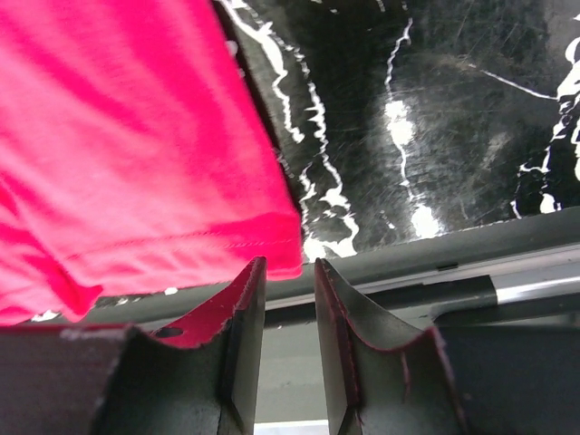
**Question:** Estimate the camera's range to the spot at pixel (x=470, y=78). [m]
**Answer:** about 0.115 m

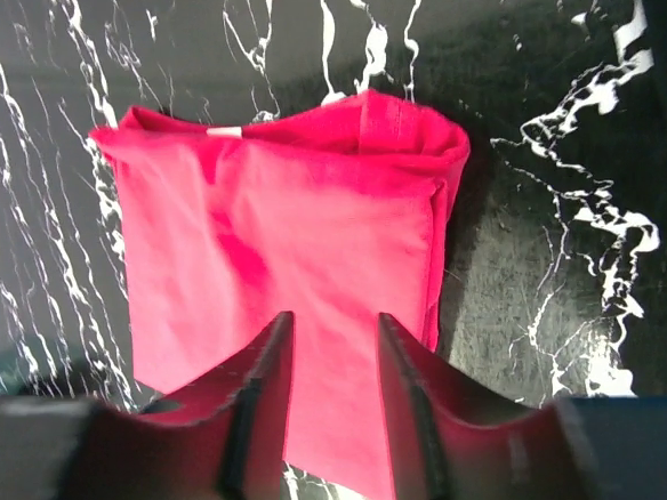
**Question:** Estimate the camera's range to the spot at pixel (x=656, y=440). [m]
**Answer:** about 0.031 m

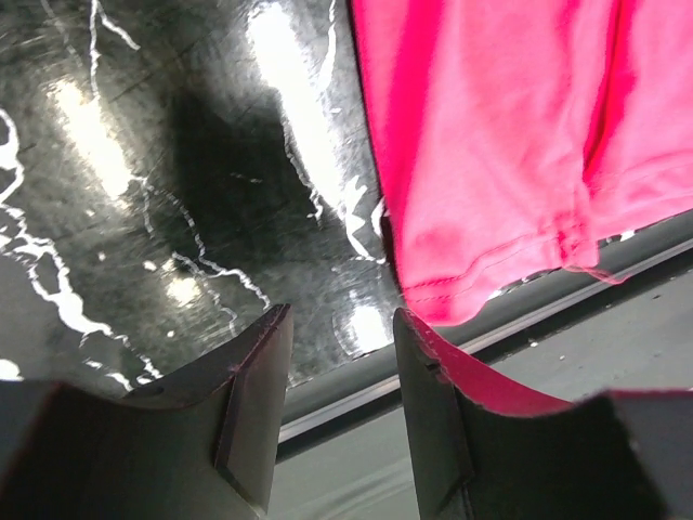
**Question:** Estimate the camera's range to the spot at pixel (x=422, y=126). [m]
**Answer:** about 0.144 m

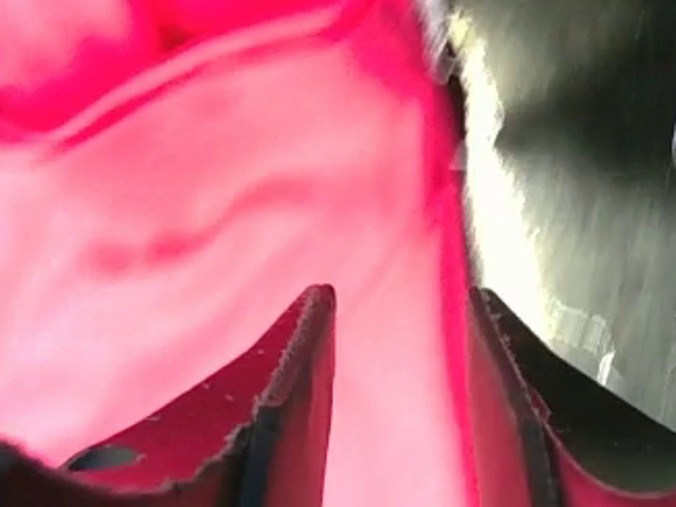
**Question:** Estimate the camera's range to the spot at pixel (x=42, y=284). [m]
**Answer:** about 0.247 m

